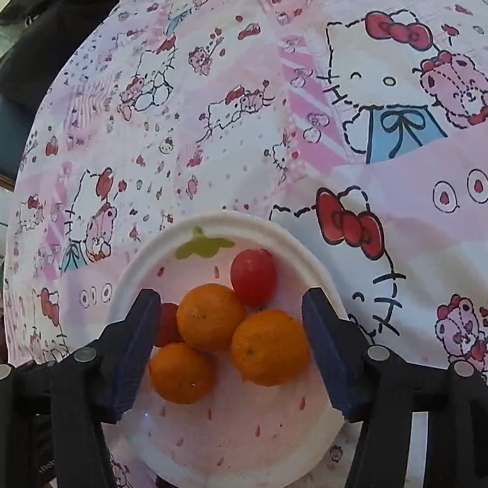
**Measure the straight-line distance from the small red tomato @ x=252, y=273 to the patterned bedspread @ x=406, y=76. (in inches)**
6.3 in

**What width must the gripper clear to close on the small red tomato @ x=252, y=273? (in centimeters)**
2.8 cm

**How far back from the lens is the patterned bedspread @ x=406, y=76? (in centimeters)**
15.8 cm

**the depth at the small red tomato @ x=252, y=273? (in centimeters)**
17.7 cm

